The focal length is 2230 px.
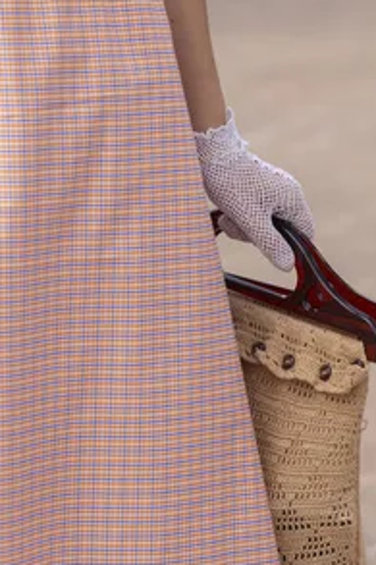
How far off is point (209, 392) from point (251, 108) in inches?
174

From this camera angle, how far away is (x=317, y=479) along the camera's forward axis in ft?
7.74

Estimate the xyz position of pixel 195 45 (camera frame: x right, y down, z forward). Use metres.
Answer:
(0.01, -0.25, 2.36)

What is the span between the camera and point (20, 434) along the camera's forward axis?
2.17m

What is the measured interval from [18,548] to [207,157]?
1.54 feet

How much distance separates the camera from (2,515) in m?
2.17

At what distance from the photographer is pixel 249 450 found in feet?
7.55

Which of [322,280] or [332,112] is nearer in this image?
[322,280]

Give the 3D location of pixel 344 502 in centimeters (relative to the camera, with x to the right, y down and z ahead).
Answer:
(17, 23, 238)

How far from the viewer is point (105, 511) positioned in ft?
7.32

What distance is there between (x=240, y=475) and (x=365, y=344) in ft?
0.64

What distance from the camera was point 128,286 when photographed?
220 centimetres

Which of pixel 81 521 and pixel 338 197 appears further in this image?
pixel 338 197

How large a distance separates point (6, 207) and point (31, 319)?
0.11 m

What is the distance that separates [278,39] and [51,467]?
5.55 metres

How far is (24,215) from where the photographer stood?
7.02 feet

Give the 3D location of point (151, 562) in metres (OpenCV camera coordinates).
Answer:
(-0.04, 0.28, 2.25)

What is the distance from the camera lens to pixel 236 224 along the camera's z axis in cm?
241

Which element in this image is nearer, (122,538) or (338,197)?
(122,538)

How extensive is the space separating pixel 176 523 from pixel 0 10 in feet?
1.78

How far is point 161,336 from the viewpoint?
2218 millimetres
